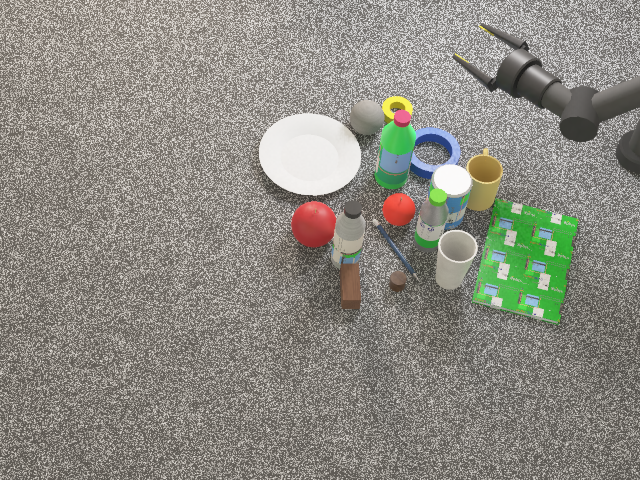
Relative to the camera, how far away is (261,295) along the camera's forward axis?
227.0 centimetres

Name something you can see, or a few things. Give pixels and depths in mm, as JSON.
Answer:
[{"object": "plate", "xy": [309, 154], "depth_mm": 2444}, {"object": "cup", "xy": [454, 258], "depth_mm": 2303}]

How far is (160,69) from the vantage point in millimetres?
2540

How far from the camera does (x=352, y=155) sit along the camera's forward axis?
96.01 inches

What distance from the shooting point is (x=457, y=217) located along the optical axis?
7.698 ft

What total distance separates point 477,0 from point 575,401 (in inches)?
36.83

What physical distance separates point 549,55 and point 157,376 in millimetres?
1066

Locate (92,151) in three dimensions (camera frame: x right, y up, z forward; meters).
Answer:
(-0.428, 0.166, 2.418)

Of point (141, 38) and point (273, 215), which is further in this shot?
point (141, 38)

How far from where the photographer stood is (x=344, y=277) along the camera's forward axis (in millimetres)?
2266

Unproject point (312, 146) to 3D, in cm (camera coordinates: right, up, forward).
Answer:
(-1.4, 17.8, 245.5)

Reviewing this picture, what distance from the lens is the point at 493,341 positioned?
225.1 cm

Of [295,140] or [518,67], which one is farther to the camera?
[295,140]

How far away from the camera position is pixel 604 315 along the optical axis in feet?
7.54

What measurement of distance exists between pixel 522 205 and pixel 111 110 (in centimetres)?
80.4

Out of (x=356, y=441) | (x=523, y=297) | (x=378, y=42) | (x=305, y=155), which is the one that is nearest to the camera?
(x=356, y=441)

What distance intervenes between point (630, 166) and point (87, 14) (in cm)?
112.1

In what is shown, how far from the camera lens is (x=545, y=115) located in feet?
8.34
